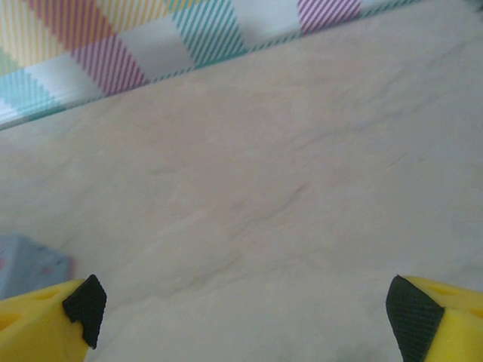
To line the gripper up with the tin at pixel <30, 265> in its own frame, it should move 8.0 inches to the left and 4.9 inches down.
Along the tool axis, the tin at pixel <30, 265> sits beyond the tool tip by 5.9 inches.
